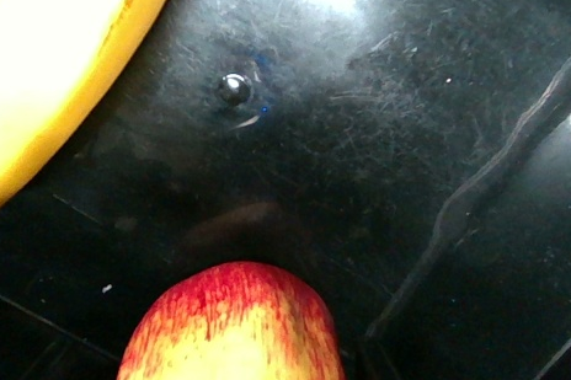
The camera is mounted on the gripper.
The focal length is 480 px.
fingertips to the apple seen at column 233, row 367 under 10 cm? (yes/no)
yes

